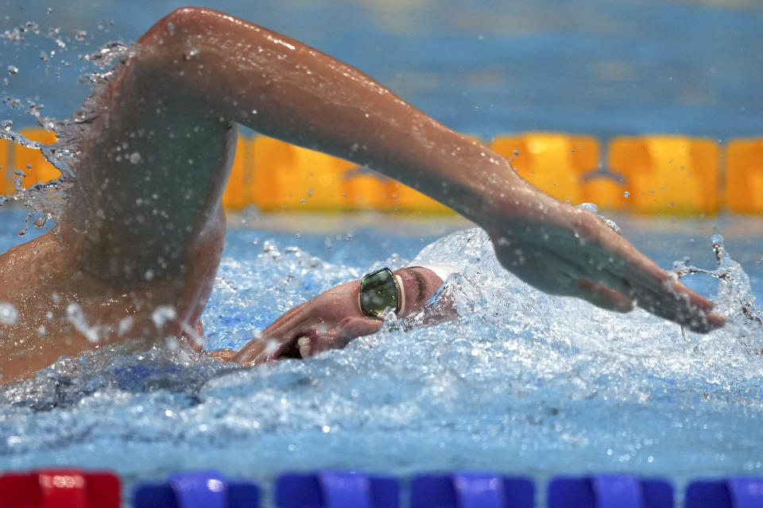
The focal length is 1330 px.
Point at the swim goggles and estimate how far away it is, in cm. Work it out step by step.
Pixel: (380, 293)
Opposite edges: (373, 317), (387, 268)
Span in pixels = sqrt((387 - 373)**2 + (317 - 268)**2) = 51 px
Real span ~ 4.5 cm
Depth = focal length * real span / span in pixels = 1330 * 4.5 / 51 = 117.4 cm
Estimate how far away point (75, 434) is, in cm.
93.1
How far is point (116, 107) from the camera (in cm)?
95.1
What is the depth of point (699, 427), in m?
0.993
